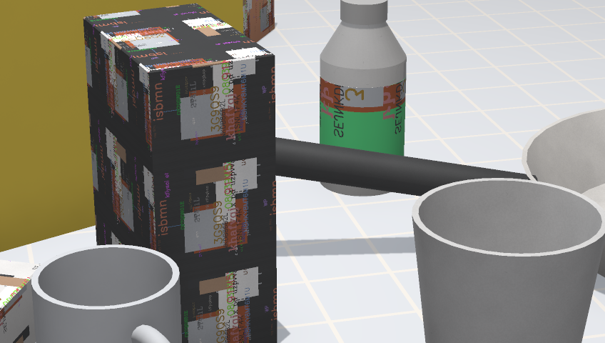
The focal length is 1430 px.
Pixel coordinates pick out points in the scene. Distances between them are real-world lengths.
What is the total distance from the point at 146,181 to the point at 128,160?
2.8 centimetres

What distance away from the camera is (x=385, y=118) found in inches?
35.88

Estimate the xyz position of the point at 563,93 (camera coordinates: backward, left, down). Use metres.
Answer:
(-1.117, -0.204, -0.060)

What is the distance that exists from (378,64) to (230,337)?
0.241m

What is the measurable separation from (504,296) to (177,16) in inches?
9.56

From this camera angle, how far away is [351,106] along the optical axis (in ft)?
2.972

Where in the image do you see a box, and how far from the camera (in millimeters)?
[189, 160], 685 millimeters

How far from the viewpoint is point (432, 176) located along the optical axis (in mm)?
826

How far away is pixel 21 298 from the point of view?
72.3 centimetres

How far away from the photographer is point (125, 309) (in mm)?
609

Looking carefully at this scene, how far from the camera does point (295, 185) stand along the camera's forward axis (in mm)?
945

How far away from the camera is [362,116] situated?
0.907 meters

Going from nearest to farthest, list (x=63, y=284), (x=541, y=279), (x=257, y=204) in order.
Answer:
(x=541, y=279)
(x=63, y=284)
(x=257, y=204)

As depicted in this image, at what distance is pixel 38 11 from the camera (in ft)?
2.680

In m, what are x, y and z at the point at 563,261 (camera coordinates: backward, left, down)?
(-0.605, -0.110, 0.038)

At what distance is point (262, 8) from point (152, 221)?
1.903 ft

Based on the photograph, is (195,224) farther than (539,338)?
Yes

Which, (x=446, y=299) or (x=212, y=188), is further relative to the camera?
(x=212, y=188)
